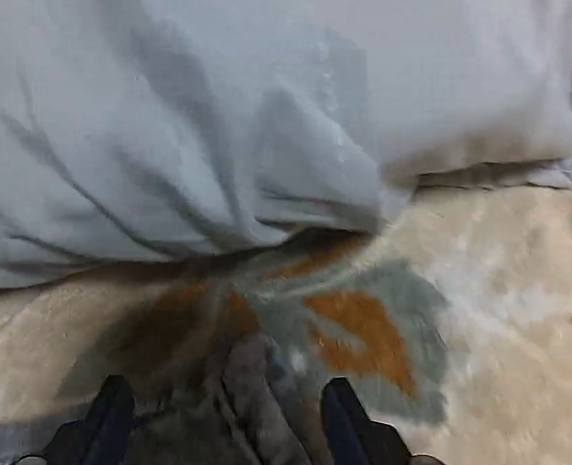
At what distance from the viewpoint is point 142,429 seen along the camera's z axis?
0.407 ft

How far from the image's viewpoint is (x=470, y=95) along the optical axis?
98 mm

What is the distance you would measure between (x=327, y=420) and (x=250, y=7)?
0.335ft

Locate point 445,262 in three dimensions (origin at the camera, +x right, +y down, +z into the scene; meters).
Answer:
(0.059, 0.010, 0.147)

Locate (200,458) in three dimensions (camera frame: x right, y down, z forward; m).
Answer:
(-0.025, 0.071, 0.117)

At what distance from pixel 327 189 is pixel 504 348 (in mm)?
85

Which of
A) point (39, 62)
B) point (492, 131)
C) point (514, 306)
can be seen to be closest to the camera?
point (39, 62)

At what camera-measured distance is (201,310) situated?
0.487 ft

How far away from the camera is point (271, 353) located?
0.137 metres

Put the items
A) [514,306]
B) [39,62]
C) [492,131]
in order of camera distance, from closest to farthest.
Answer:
[39,62]
[492,131]
[514,306]

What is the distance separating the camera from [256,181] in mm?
100

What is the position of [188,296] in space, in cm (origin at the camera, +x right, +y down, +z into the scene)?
(-3.6, 2.4, 15.2)

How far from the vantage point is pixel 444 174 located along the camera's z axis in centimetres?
16.1

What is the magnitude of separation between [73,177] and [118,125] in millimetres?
18

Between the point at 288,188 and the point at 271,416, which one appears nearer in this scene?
the point at 288,188

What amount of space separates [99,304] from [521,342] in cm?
15.8

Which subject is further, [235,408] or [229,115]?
[235,408]

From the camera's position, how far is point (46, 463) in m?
0.062

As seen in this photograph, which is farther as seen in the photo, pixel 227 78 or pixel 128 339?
pixel 128 339

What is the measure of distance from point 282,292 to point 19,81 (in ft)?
0.359

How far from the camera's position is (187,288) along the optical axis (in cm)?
15.4

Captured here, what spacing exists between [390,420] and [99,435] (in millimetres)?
87

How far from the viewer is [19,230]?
0.100m
